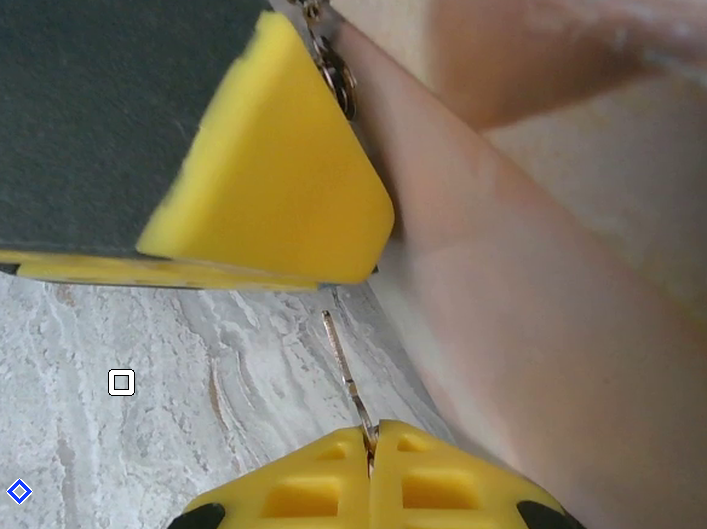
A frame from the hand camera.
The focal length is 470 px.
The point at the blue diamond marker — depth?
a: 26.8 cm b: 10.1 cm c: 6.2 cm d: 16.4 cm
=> d
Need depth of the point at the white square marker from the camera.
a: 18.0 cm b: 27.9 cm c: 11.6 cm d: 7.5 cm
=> a
